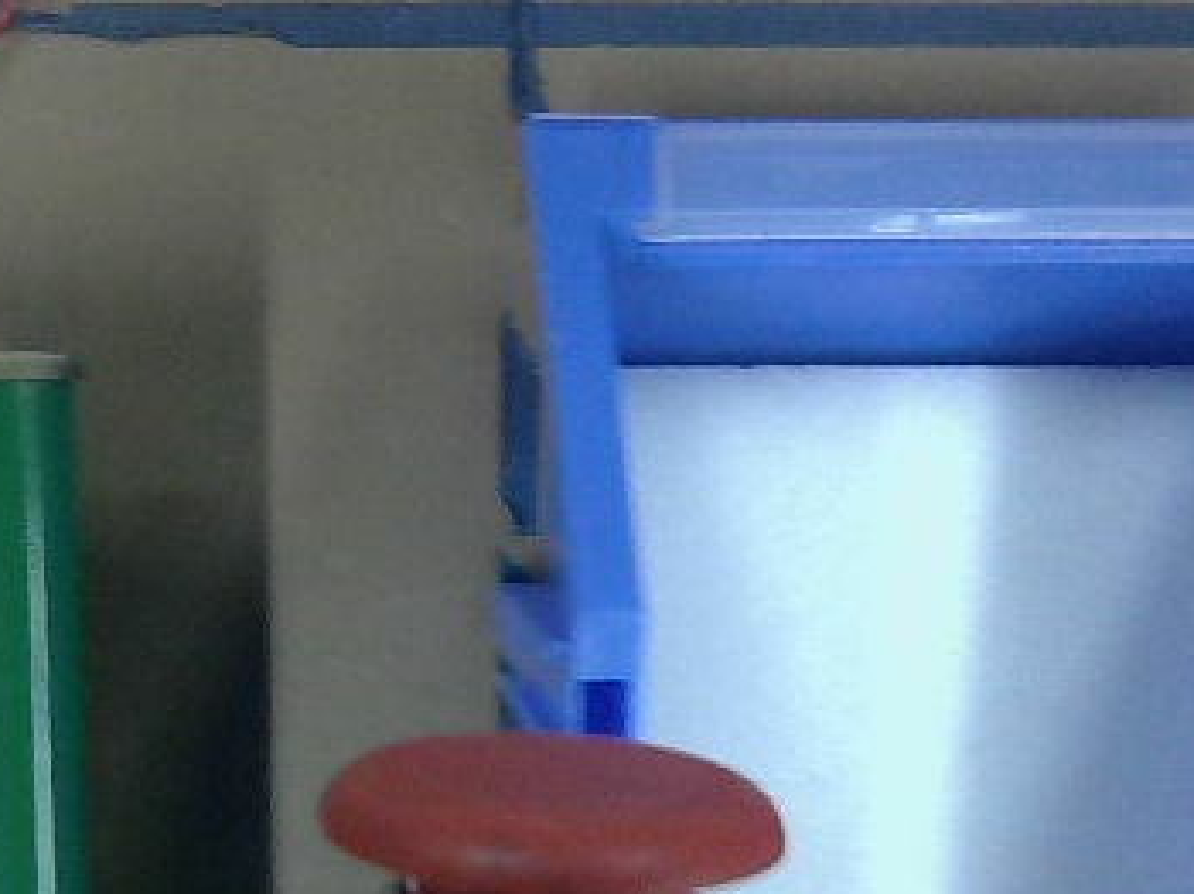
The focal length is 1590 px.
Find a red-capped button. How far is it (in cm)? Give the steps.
Pixel: (571, 844)
Edges: (324, 830), (780, 854)
Size in pixels = √((780 − 324)² + (854 − 830)²) = 457 px
Physical size ≈ 4.0 cm
Distance from the camera = focal length × physical size ÷ size in pixels = 1590 × 4.0 ÷ 457 = 13.9 cm
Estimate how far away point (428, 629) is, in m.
0.40
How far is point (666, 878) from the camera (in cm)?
13.3
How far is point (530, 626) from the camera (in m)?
0.33
